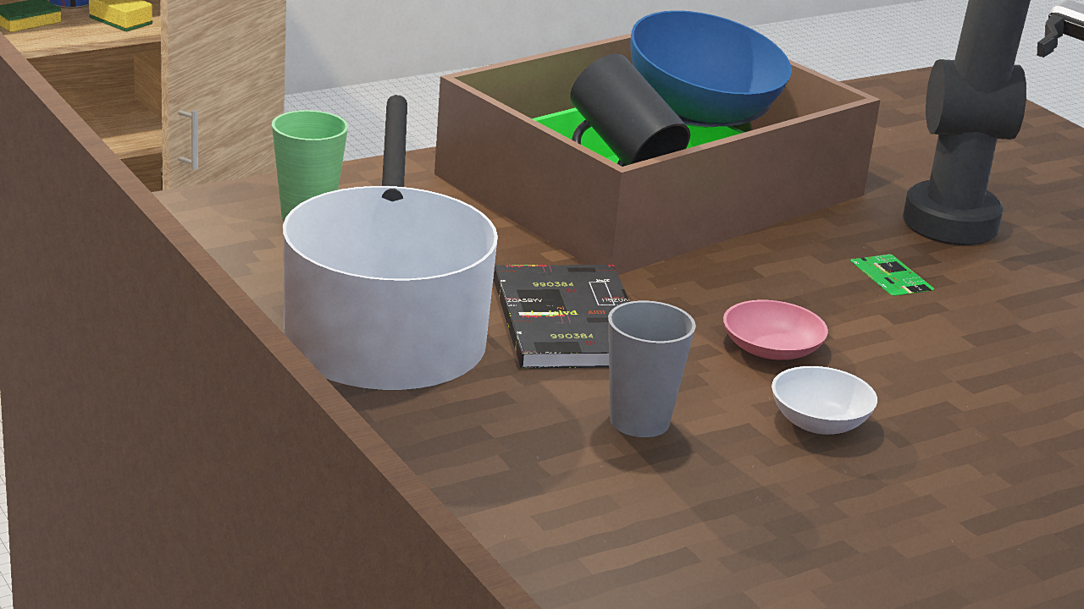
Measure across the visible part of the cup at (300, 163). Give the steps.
Actual span ≈ 7.0 cm
Opposite edges: (276, 166), (342, 159)
Span in the image = √((342 - 276)² + (166 - 159)²) = 66 px
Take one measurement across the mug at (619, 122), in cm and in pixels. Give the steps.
Actual span ≈ 11.8 cm
Opposite edges: (579, 76), (651, 158)
Span in the image = √((651 - 579)² + (158 - 76)²) = 109 px
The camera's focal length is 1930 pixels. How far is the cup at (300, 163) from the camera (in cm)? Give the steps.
Distance from the camera = focal length · actual span / span in the image = 1930 · 7.0 / 66 = 204.7 cm
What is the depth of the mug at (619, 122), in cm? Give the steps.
Distance from the camera = focal length · actual span / span in the image = 1930 · 11.8 / 109 = 208.9 cm
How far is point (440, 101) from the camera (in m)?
2.158
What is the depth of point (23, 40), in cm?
322.0
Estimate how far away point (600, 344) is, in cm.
184.5
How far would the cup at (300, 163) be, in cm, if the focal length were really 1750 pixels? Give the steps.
Distance from the camera = focal length · actual span / span in the image = 1750 · 7.0 / 66 = 185.6 cm
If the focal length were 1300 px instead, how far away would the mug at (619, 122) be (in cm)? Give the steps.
Distance from the camera = focal length · actual span / span in the image = 1300 · 11.8 / 109 = 140.7 cm
